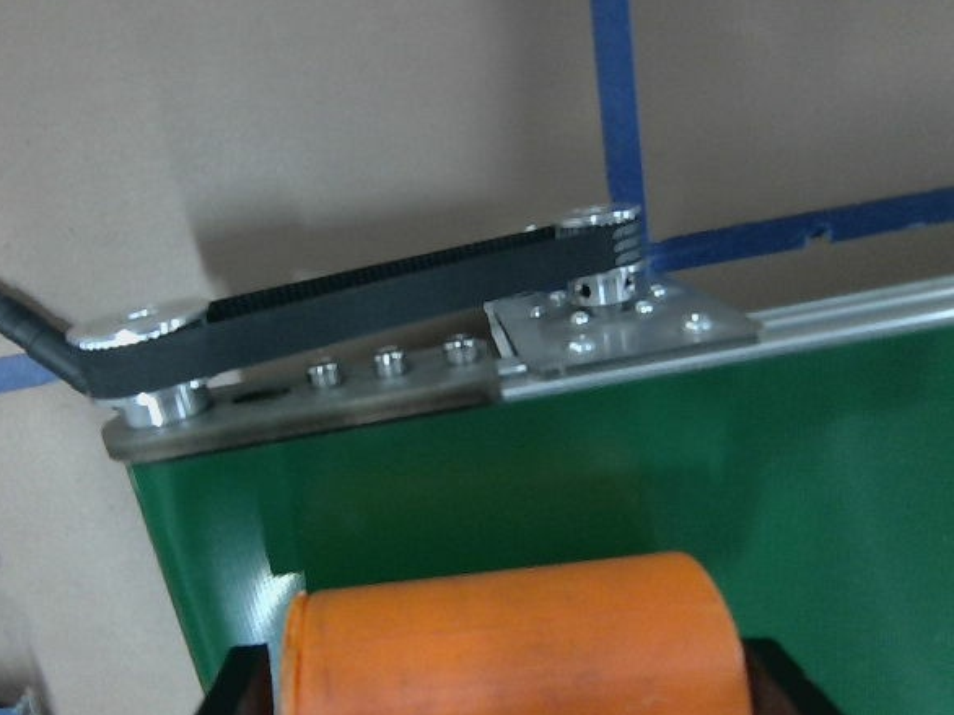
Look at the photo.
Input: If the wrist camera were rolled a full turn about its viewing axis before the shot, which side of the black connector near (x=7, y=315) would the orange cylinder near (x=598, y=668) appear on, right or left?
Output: Right.
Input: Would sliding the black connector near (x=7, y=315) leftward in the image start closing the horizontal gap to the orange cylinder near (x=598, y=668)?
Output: No.
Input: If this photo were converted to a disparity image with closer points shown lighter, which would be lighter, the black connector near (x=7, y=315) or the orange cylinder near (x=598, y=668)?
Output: The orange cylinder.
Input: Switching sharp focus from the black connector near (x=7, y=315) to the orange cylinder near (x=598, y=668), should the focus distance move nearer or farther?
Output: Nearer.
